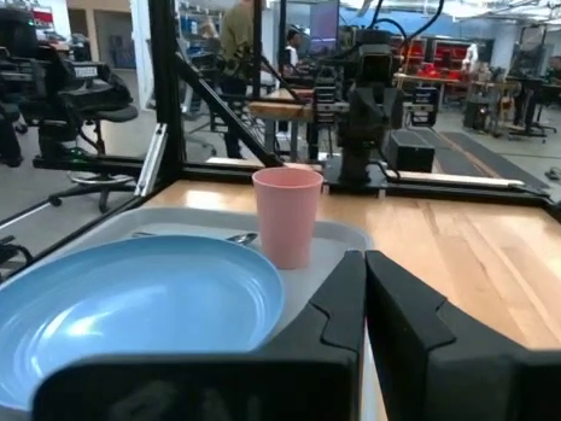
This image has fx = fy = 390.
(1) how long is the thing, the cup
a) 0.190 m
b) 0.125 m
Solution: b
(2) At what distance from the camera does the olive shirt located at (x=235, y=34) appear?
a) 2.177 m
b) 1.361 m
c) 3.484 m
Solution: a
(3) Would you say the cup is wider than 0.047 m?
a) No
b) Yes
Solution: b
